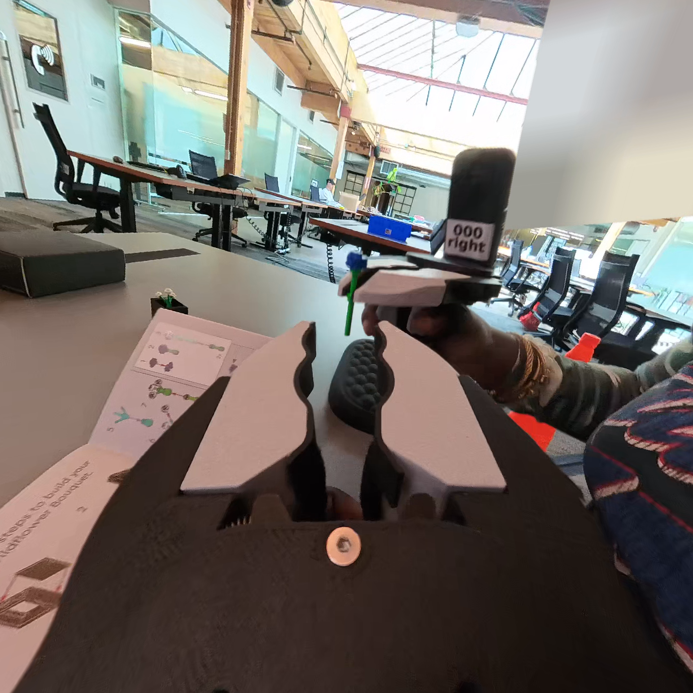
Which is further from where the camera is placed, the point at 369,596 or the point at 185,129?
the point at 185,129

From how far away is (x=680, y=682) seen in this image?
0.113 metres

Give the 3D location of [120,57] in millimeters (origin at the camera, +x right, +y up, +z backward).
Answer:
(-3199, 4082, -4113)

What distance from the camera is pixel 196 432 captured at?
0.075 metres

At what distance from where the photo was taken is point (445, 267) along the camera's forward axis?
0.217 metres

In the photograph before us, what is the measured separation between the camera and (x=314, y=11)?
4.236 metres

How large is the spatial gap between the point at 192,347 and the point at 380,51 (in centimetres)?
675.4

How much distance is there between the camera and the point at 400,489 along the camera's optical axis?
0.072 m

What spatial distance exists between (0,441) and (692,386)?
40.9 cm

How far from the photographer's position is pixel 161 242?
68.8cm

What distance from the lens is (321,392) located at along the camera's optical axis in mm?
301

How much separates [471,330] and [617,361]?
2.710 meters

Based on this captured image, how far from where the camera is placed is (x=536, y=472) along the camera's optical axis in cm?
6.5

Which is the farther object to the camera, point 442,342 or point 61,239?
point 61,239

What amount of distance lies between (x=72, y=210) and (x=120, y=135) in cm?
167.2

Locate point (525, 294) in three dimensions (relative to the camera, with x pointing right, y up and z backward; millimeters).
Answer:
(2707, 782, -4392)

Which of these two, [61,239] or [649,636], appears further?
[61,239]
